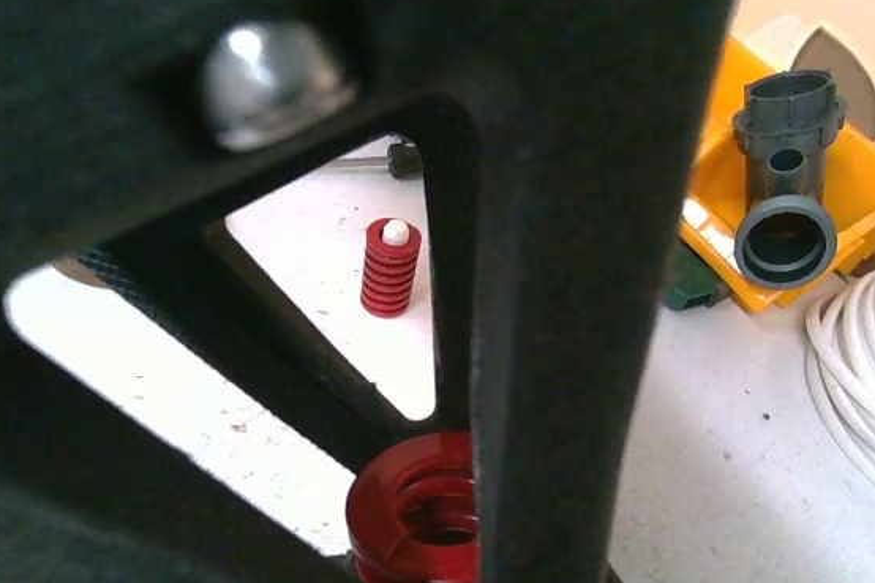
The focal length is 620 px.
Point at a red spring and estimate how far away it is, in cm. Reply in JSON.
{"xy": [392, 250], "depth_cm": 32.2}
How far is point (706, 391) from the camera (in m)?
0.391
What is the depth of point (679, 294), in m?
0.415
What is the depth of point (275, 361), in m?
0.108
